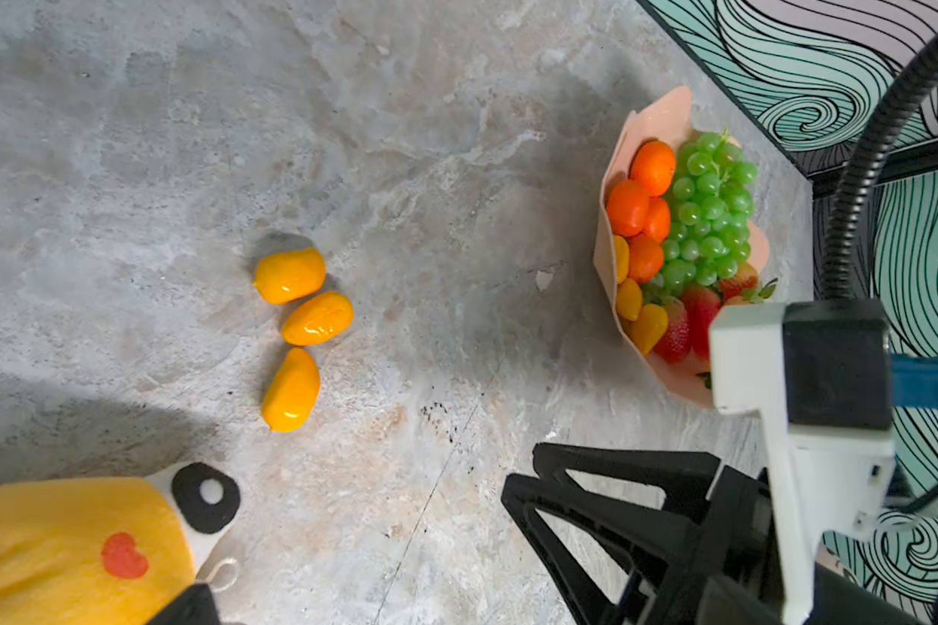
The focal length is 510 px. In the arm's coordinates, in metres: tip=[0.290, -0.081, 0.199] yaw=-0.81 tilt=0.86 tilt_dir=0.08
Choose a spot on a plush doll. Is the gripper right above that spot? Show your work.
Plush doll: pixel (38, 570)
Where the gripper would land: (241, 491)
Error right in the picture ≈ -0.065 m
Error up in the picture ≈ -0.011 m
Picture right, in the arm's axes = (cos(yaw), sin(yaw)) = (cos(-0.81), sin(-0.81)) = (0.689, -0.724)
Picture up, in the arm's axes = (-sin(yaw), cos(yaw)) = (0.724, 0.689)
Move = error right × picture right + error up × picture up = -0.065 × (0.689, -0.724) + (-0.011) × (0.724, 0.689) = (-0.053, 0.039) m
Goal = tip + move = (0.290, -0.081) + (-0.053, 0.039) = (0.237, -0.042) m
Distance to move = √((-0.053)² + 0.039²) = 0.066 m
Lined up (within 0.02 m)? 0.066 ≥ 0.02, so no
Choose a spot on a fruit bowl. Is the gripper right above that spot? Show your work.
Fruit bowl: pixel (665, 122)
Where the gripper would land: (241, 491)
Error right in the picture ≈ 0.322 m
Error up in the picture ≈ 0.255 m
Picture right, in the arm's axes = (cos(yaw), sin(yaw)) = (cos(-0.81), sin(-0.81)) = (0.689, -0.724)
Picture up, in the arm's axes = (-sin(yaw), cos(yaw)) = (0.724, 0.689)
Move = error right × picture right + error up × picture up = 0.322 × (0.689, -0.724) + 0.255 × (0.724, 0.689) = (0.406, -0.057) m
Goal = tip + move = (0.290, -0.081) + (0.406, -0.057) = (0.696, -0.138) m
Distance to move = √(0.406² + (-0.057)²) = 0.410 m
Lined up (within 0.02 m)? 0.410 ≥ 0.02, so no
